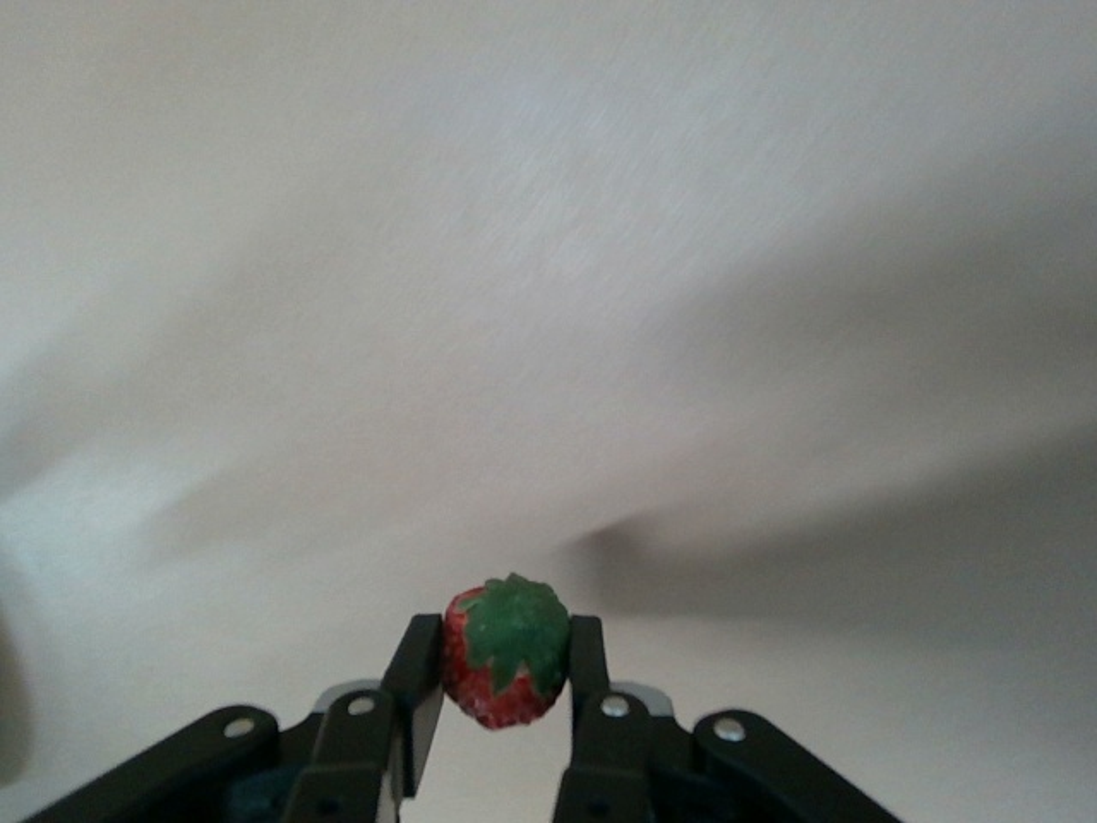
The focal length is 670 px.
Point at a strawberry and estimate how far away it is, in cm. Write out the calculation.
Pixel: (506, 655)
Opposite edges: (502, 728), (508, 577)
Apparent span = √((508 - 502)² + (728 - 577)²) = 151 px
Real span ≈ 3.2 cm
Distance from the camera = focal length × real span / apparent span = 670 × 3.2 / 151 = 14.2 cm
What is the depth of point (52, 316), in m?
0.267
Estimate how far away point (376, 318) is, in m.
0.211
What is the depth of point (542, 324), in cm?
19.2
